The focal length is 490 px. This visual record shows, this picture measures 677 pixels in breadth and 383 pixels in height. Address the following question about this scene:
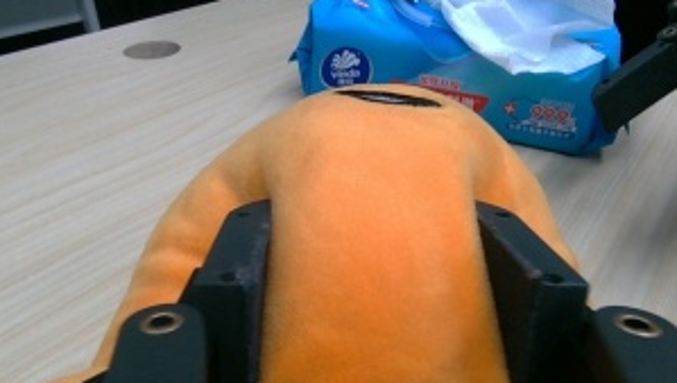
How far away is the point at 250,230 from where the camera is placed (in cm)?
8.9

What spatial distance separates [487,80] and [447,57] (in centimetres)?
2.8

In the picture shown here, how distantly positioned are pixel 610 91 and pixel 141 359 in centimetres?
23.2

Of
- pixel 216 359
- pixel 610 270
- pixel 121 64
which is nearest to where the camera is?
pixel 216 359

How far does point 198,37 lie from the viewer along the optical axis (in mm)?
471

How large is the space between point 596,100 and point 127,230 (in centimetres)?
22.9

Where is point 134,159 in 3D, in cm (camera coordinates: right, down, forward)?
(-12.1, -1.9, 28.8)

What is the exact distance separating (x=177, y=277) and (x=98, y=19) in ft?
6.873

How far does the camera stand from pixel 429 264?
0.086 meters

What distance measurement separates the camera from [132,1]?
75.71 inches

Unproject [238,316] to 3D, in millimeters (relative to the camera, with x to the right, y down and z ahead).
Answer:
(-15, 19, 73)

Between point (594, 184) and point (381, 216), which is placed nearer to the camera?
point (381, 216)

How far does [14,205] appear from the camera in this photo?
248mm

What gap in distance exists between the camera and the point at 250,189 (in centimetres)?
11.9

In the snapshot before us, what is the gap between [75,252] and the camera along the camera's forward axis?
22.1cm

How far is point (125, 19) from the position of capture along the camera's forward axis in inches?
76.27

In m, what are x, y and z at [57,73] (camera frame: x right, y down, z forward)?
(-0.226, -0.095, 0.390)

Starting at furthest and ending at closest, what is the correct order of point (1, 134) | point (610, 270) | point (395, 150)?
point (1, 134) > point (610, 270) > point (395, 150)

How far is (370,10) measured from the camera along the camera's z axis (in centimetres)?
32.1

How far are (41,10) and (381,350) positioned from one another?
6.988ft

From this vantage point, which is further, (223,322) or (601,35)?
(601,35)

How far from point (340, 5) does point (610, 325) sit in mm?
293

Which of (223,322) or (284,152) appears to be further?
(284,152)
